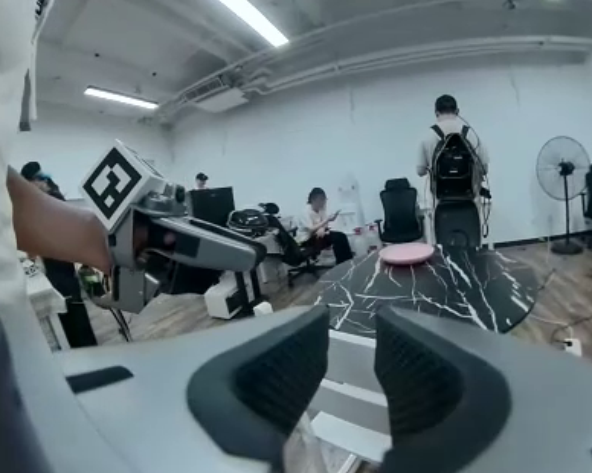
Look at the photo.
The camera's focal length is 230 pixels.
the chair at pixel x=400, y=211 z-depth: 2.752 meters.
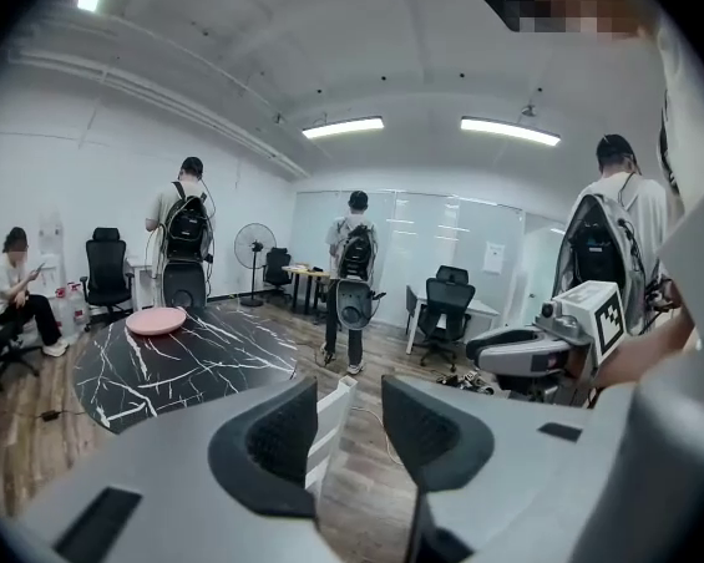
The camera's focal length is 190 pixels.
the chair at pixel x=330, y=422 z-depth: 0.293 meters.
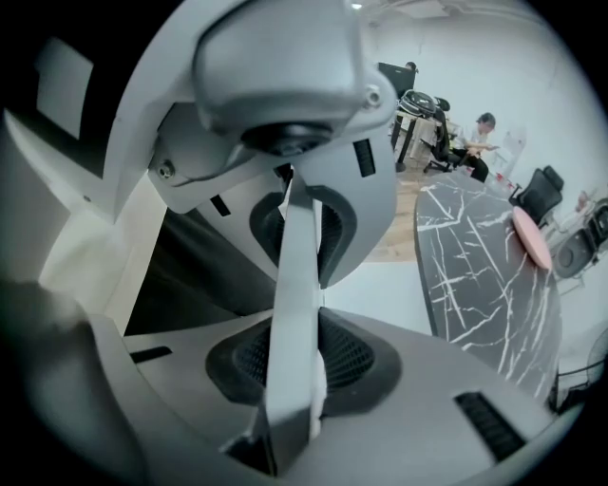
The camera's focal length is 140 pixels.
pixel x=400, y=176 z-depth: 1.504 meters.
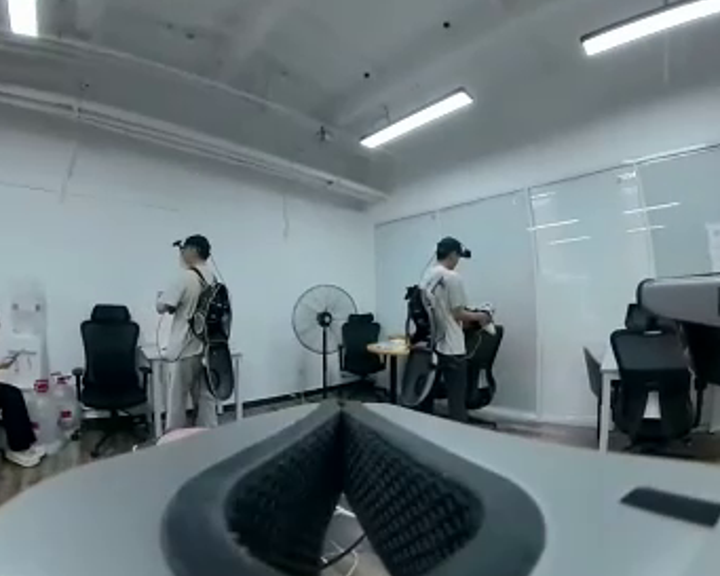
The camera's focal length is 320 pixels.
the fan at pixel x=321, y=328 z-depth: 3.533 meters.
